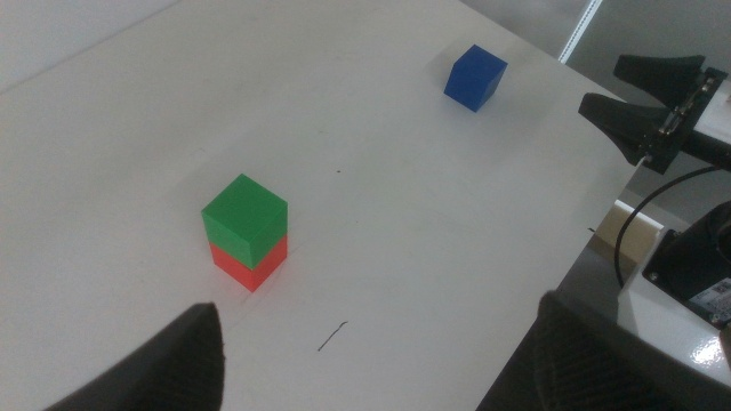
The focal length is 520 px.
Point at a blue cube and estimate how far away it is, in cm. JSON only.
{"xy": [478, 69], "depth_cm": 63.4}
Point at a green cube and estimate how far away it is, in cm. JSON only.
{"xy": [244, 215], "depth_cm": 42.2}
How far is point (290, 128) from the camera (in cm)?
62.6
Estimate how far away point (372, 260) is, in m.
0.54
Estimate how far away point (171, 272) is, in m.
0.51
